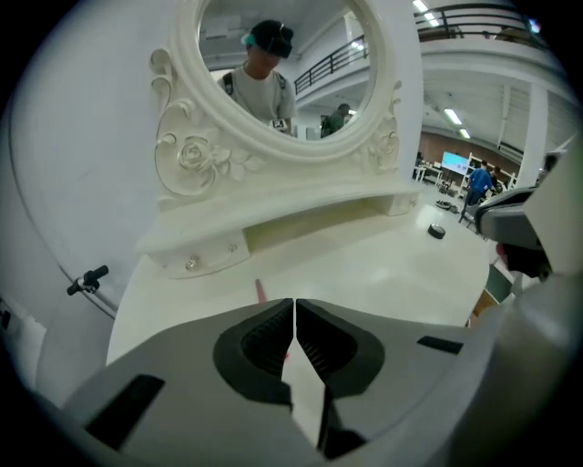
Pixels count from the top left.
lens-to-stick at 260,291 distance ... 196 mm
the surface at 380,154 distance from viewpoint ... 349 mm
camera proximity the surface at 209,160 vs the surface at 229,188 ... the surface at 209,160
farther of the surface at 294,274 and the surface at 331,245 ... the surface at 331,245
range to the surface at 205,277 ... 213 mm
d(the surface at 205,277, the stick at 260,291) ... 107 mm
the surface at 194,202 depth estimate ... 241 mm
